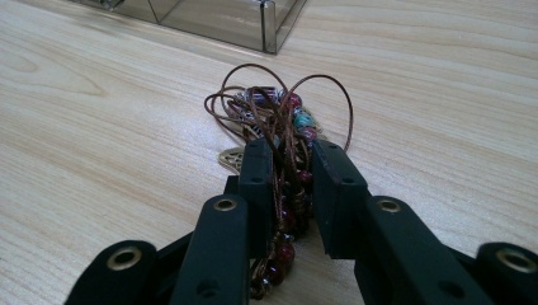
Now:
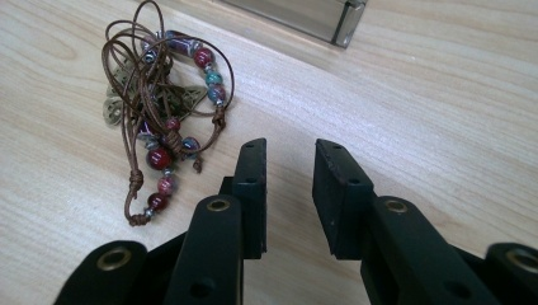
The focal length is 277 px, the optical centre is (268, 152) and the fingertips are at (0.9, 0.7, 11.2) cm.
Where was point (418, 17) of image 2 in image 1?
[340, 32]
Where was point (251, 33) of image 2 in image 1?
[194, 48]
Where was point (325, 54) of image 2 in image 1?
[257, 59]
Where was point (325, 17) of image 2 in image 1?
[254, 32]
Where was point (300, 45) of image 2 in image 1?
[235, 54]
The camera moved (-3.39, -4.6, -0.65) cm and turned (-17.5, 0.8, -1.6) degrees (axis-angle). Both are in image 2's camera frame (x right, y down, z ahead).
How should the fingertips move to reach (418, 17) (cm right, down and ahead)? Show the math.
In image 1: (340, 32)
Lens distortion: small
Without the rotation = (340, 32) rotated by (17.5, -0.8, 1.6) degrees = (356, -85)
Disparity in y = -85 - 17 = -102 px
Pixels from centre = -85 - 152 = -237 px
Depth = (focal length × move down - pixels from centre × move ahead) / disparity = (277 × (-4.6) - (-237) × (-0.65)) / (-102) = (-1274.2 - 154.05) / (-102) = -1428.25 / (-102) = 14.0 cm
Right of the camera = (x - centre x) × depth / focal length = (418 - 268) × 14.0 / 277 = 7.6 cm
Down from the camera = (y - centre y) × depth / focal length = (17 - 152) × 14.0 / 277 = -6.8 cm
From the fingertips = (right, down, depth) - fingertips = (7.6, -6.8, 14.0) - (0.9, 0.7, 11.2) = (6.7, -7.5, 2.8) cm
Between the fingers? no
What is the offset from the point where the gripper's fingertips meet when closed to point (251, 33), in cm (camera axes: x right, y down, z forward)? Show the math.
In image 1: (194, 48)
Lens distortion: small
Without the rotation = (194, 48) rotated by (17.5, -0.8, 1.6) degrees = (180, -69)
Disparity in y = -69 - 33 = -102 px
Pixels from centre = -69 - 152 = -221 px
Depth = (focal length × move down - pixels from centre × move ahead) / disparity = (277 × (-4.6) - (-221) × (-0.65)) / (-102) = (-1274.2 - 143.65) / (-102) = -1417.85 / (-102) = 13.9 cm
Right of the camera = (x - centre x) × depth / focal length = (251 - 268) × 13.9 / 277 = -0.9 cm
Down from the camera = (y - centre y) × depth / focal length = (33 - 152) × 13.9 / 277 = -6.0 cm
From the fingertips = (right, down, depth) - fingertips = (-0.9, -6.0, 13.9) - (0.9, 0.7, 11.2) = (-1.8, -6.7, 2.7) cm
Between the fingers? no
